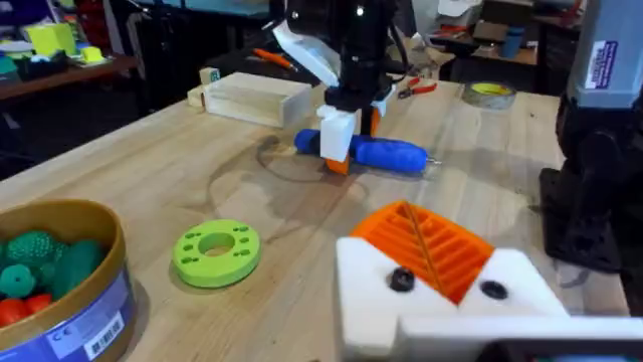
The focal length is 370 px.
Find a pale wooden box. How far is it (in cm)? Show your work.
Position in the image: (252, 100)
Opposite edges: (204, 91), (310, 108)
Apparent span = sqrt((310 - 204)^2 + (108 - 91)^2) = 107 px
True span: about 21.4 cm
Distance from the camera = focal length * true span / apparent span = 370 * 21.4 / 107 = 74.0 cm
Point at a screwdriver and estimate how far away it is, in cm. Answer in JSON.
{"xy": [387, 154], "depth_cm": 52.8}
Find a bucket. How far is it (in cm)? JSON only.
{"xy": [60, 272], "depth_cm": 28.0}
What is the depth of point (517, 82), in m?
2.669
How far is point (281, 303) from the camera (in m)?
0.346
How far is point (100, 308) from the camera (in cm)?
25.5
